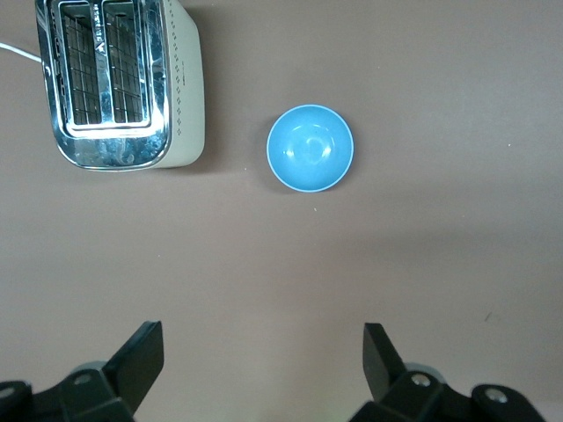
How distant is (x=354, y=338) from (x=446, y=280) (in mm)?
197

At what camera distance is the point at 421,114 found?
56.7cm

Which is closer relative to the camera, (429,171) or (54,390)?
(54,390)

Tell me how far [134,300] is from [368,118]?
0.540m

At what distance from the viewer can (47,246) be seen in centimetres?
63.3

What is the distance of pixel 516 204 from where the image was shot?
58.3cm

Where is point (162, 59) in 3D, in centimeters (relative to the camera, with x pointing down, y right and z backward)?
(-19.0, -14.9, -41.4)

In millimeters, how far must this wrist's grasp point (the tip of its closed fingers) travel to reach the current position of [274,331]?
502

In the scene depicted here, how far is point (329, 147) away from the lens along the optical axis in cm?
55.8

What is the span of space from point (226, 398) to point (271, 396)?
3.51 inches

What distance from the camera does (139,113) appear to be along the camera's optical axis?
455 mm

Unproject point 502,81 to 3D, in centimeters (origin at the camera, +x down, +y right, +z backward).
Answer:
(-21.9, 35.8, -55.3)

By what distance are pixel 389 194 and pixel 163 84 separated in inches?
15.52

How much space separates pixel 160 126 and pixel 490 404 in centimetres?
42.7

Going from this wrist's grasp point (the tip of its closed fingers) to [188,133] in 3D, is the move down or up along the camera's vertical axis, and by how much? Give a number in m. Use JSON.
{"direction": "up", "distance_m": 0.181}

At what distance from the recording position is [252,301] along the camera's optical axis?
2.077ft

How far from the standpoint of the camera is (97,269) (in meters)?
0.636

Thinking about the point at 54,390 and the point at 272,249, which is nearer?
the point at 54,390

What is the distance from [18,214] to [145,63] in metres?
0.426

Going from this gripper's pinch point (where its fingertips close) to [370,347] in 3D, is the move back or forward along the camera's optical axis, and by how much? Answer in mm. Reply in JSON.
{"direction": "back", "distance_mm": 26}

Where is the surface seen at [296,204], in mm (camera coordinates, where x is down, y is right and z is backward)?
(-18, 21, -602)

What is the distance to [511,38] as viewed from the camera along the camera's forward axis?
54.2 centimetres

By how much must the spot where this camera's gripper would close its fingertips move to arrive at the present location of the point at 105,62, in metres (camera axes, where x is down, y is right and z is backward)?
(-0.252, -0.213, -0.258)

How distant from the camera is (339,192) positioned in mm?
595

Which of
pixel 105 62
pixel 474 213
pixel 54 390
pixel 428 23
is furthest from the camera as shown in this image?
pixel 474 213

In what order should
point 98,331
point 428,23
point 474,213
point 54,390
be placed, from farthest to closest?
point 98,331 > point 474,213 > point 428,23 > point 54,390

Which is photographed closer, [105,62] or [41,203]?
[105,62]
